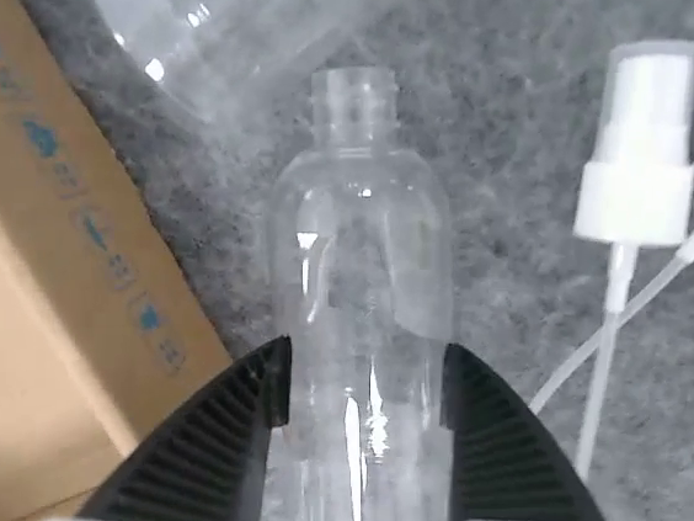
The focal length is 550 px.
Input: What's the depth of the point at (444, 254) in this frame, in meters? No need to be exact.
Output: 0.14 meters or so.
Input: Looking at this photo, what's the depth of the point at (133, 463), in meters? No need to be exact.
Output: The camera is 0.09 meters from the point at (133, 463).
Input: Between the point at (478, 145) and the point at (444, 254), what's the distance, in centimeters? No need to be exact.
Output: I get 3 centimeters.
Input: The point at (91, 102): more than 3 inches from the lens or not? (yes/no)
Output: Yes
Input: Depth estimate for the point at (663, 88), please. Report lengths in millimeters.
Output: It's about 113 millimeters away.
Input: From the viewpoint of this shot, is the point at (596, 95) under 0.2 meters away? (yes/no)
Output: Yes
